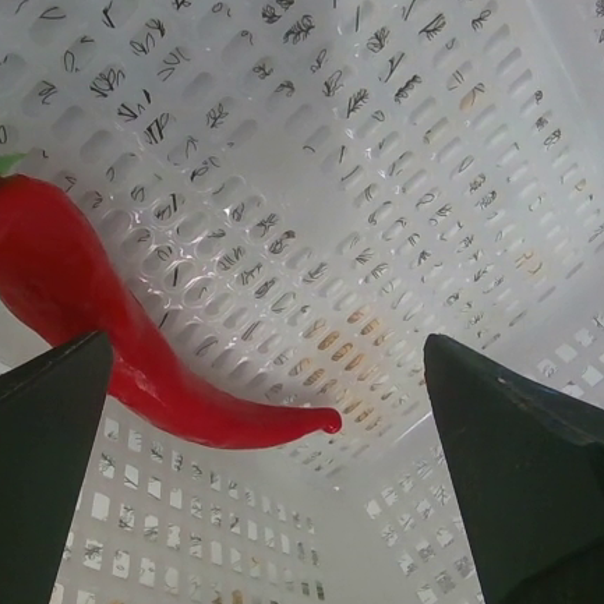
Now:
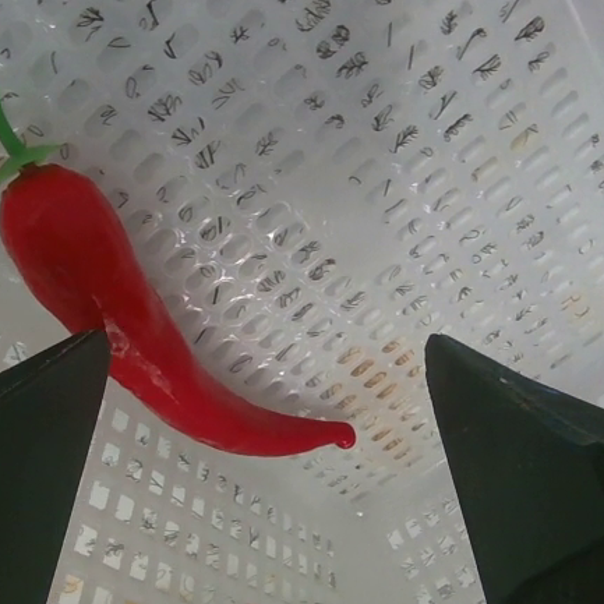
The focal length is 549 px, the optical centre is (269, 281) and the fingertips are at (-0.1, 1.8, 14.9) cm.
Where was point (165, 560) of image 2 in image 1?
[147, 554]
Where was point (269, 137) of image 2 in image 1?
[219, 108]
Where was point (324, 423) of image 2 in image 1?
[309, 410]
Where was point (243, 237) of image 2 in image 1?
[199, 214]
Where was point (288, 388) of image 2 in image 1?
[256, 367]
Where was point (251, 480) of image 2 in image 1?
[227, 466]
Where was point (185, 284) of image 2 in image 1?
[142, 267]
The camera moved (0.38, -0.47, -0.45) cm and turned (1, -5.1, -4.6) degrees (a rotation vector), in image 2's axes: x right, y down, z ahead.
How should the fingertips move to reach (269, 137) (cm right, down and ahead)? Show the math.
Match in image 1: (219, 108)
Lens distortion: small
With the camera's turn undone = (219, 108) rotated by (-1, 5.1, 4.6) degrees = (282, 118)
Disparity in y = 118 - 137 = -19 px
Pixels from centre = 118 - 281 = -163 px
Depth = (focal length · move down - pixels from centre · move ahead) / disparity = (549 · (-0.47) - (-163) · (-0.45)) / (-19) = (-258.03 - 73.35) / (-19) = -331.38 / (-19) = 17.4 cm
Right of the camera = (x - centre x) · depth / focal length = (269 - 269) · 17.4 / 549 = 0.0 cm
Down from the camera = (y - centre y) · depth / focal length = (137 - 281) · 17.4 / 549 = -4.6 cm
Offset = (right, down, depth) - fingertips = (0.0, -4.6, 17.4) - (-0.1, 1.8, 14.9) = (0.1, -6.4, 2.5) cm
Would closing now pinch that exact spot? no
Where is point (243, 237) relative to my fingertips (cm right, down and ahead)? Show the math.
Match in image 1: (199, 214)
Lens distortion: small
With the camera's turn undone = (199, 214) rotated by (-1, 5.1, 4.6) degrees = (253, 221)
Disparity in y = 221 - 237 = -16 px
Pixels from centre = 221 - 281 = -60 px
Depth = (focal length · move down - pixels from centre · move ahead) / disparity = (549 · (-0.47) - (-60) · (-0.45)) / (-16) = (-258.03 - 27) / (-16) = -285.03 / (-16) = 17.8 cm
Right of the camera = (x - centre x) · depth / focal length = (243 - 269) · 17.8 / 549 = -0.8 cm
Down from the camera = (y - centre y) · depth / focal length = (237 - 281) · 17.8 / 549 = -1.4 cm
Offset = (right, down, depth) - fingertips = (-0.8, -1.4, 17.8) - (-0.1, 1.8, 14.9) = (-0.7, -3.2, 2.9) cm
Would closing now pinch that exact spot? no
